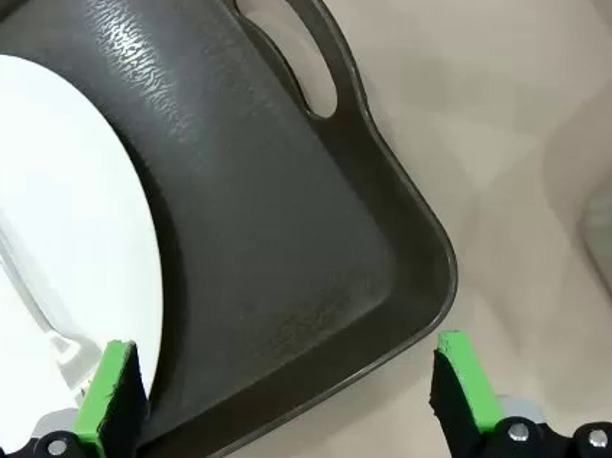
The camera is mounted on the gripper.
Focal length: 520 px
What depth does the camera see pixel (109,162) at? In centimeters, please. around 23.2 centimeters
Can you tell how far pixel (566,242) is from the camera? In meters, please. around 0.235 meters
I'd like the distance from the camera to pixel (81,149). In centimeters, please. around 23.5 centimeters
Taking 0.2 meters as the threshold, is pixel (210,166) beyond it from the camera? yes
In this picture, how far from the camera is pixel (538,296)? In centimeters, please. around 23.4 centimeters
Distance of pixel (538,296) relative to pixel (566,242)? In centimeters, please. around 3.0 centimeters
